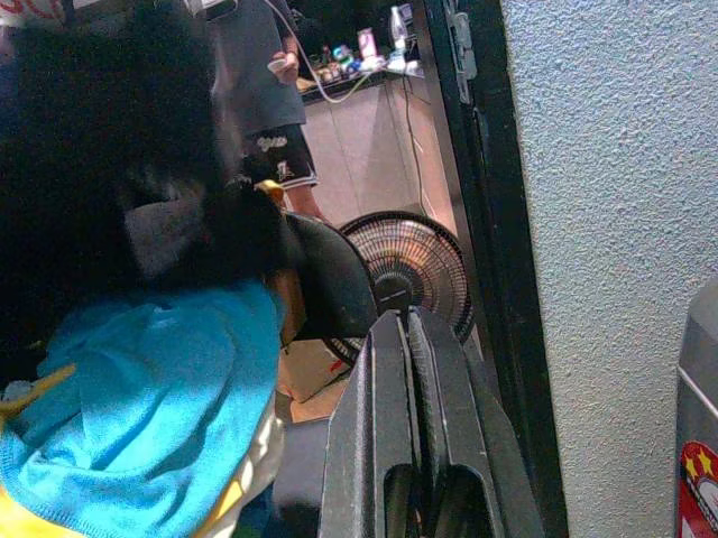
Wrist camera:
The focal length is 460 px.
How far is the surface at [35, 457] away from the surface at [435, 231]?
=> roughly 71.7 centimetres
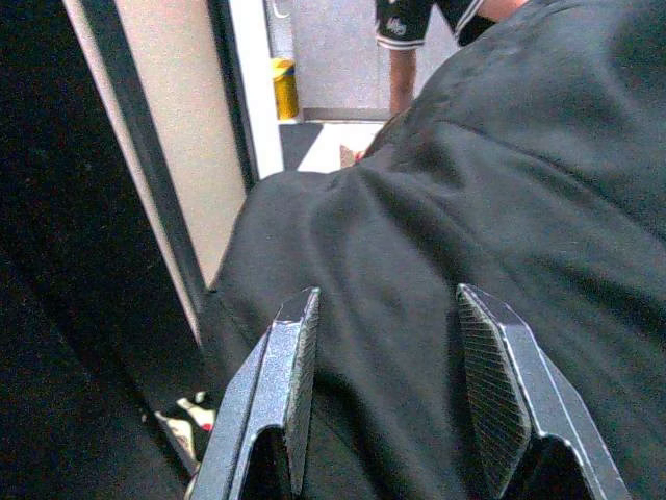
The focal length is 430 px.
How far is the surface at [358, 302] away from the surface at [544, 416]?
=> roughly 5.9 centimetres
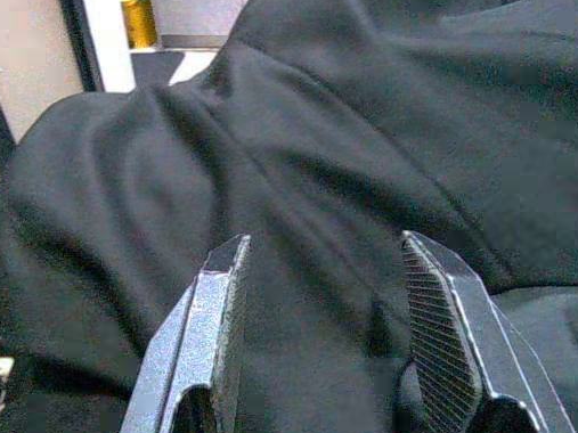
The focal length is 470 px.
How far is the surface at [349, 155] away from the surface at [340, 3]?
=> roughly 6.3 centimetres
